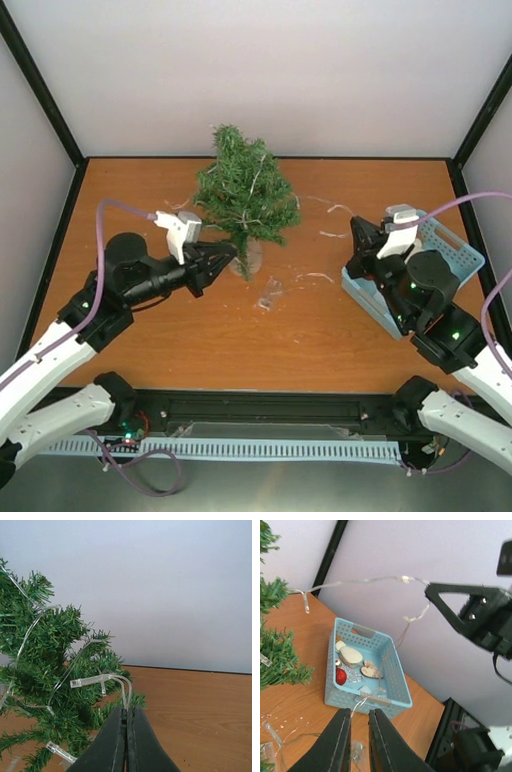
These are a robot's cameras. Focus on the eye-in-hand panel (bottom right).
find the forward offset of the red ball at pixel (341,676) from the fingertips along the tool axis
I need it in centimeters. ~37.3 centimeters
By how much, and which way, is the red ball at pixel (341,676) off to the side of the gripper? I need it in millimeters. 48 millimeters to the left
